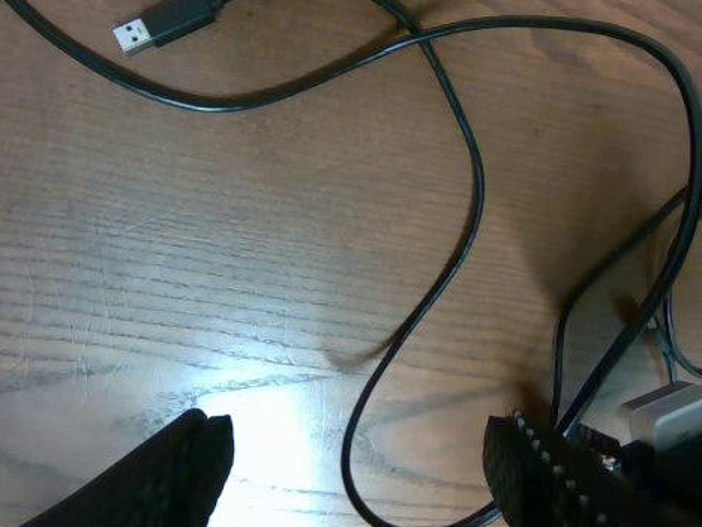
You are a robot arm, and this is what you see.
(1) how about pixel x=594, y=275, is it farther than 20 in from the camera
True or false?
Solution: False
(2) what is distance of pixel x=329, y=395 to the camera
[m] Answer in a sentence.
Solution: Relative to the camera, pixel x=329, y=395 sits at a depth of 0.267 m.
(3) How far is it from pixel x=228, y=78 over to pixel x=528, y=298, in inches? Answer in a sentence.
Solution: The Euclidean distance from pixel x=228, y=78 to pixel x=528, y=298 measures 7.8 in.
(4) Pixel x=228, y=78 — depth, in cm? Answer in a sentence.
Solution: Seen from the camera, pixel x=228, y=78 lies at a depth of 21.7 cm.
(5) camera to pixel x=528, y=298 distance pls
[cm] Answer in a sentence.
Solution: Looking through the camera, pixel x=528, y=298 is about 28.0 cm away.
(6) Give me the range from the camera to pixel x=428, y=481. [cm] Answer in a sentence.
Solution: The depth of pixel x=428, y=481 is 29.7 cm.
